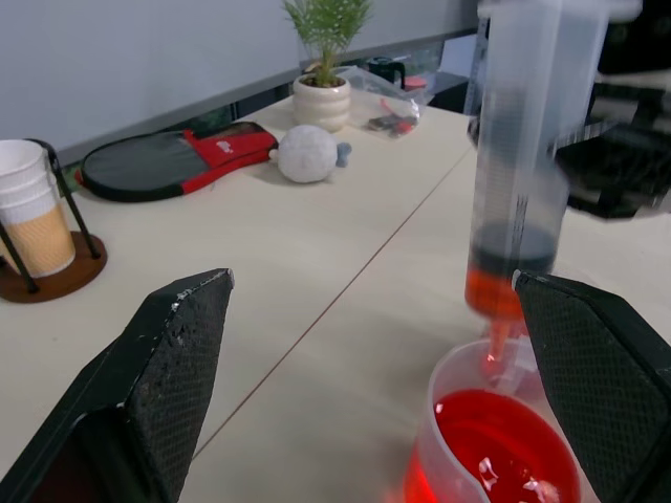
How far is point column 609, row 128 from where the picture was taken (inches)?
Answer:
About 5.5 inches.
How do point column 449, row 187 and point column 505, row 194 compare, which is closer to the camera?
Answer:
Point column 505, row 194.
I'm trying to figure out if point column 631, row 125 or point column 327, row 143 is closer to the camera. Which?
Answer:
Point column 631, row 125.
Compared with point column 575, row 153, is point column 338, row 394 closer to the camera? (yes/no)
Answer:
No.
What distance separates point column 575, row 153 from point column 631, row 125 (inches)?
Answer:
About 0.9 inches.
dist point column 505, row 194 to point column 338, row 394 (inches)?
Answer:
About 8.2 inches.
